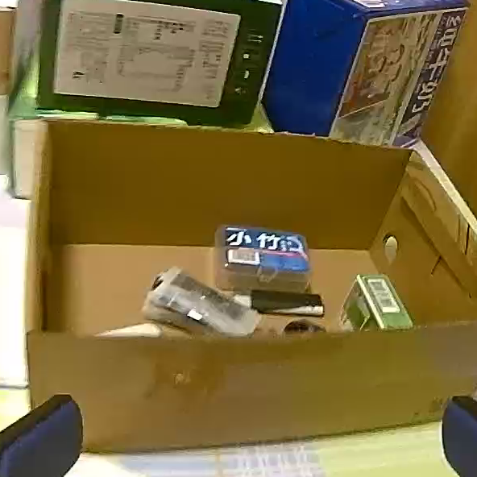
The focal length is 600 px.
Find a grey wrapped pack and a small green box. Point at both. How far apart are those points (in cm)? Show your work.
Grey wrapped pack: at (200, 306), depth ≈ 47.6 cm
Small green box: at (379, 304), depth ≈ 48.5 cm
Offset in the image plane ≈ 14.4 cm
Depth offset = 48.5 − 47.6 = 0.9 cm
Straight-line distance = √(offset in the image plane² + depth offset²) = √(14.4² + 0.9²) = 14.4 cm
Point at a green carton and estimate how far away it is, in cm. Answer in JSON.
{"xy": [155, 24], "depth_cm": 46.8}
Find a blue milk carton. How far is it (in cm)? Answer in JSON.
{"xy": [365, 60], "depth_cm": 57.0}
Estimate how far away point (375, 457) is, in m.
0.442
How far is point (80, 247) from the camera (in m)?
0.521
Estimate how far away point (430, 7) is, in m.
0.623
